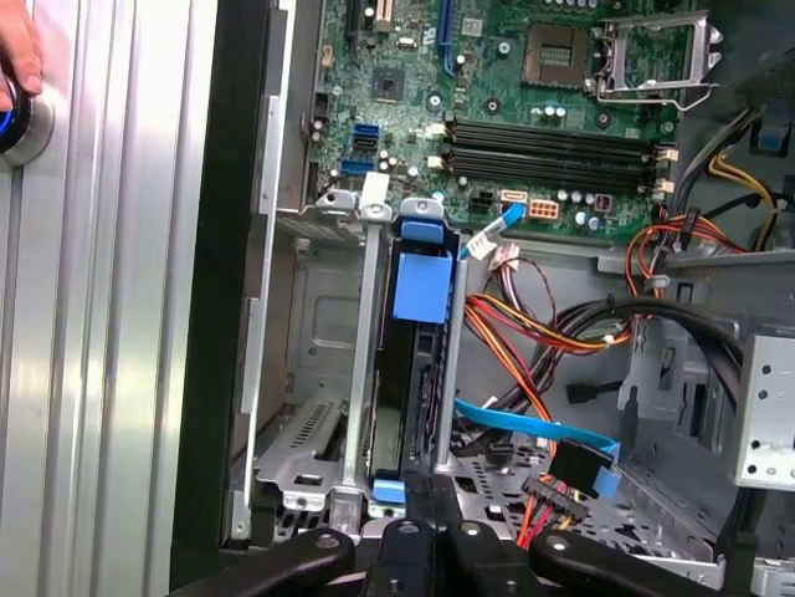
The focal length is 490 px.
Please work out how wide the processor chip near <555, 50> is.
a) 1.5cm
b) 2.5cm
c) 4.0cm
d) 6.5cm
c

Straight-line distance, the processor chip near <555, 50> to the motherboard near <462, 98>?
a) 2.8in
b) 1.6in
a

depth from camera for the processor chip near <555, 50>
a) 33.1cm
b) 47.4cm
a

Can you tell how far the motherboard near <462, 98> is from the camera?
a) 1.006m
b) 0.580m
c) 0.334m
c

